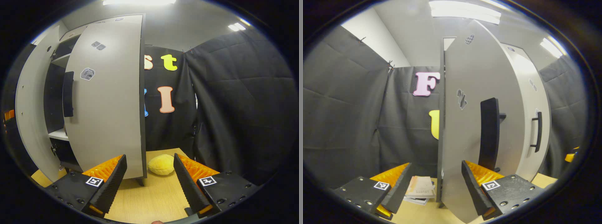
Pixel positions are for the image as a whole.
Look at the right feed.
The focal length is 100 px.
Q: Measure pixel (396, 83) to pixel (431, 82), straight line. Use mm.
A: Straight line: 416 millimetres.
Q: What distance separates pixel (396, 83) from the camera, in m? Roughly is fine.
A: About 0.97 metres from the camera.
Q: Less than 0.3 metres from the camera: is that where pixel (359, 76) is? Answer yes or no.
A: no
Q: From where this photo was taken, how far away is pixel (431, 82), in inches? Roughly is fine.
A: Around 43 inches.
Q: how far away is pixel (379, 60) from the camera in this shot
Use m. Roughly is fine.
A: Roughly 0.78 metres from the viewpoint.
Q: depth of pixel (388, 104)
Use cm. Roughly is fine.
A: Pixel (388, 104) sits about 89 centimetres away.
